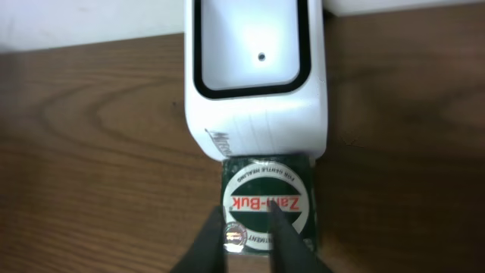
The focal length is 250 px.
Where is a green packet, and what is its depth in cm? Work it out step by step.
Pixel: (263, 179)
Edges: (223, 207), (314, 202)
Apparent size = sqrt((314 - 223)^2 + (207 - 202)^2) = 91 px
True size ≈ 5.6 cm
Distance = focal length * true size / apparent size = 250 * 5.6 / 91 = 15.4 cm
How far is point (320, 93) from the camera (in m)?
0.134
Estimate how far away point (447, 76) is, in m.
0.186
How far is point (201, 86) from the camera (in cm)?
15.6
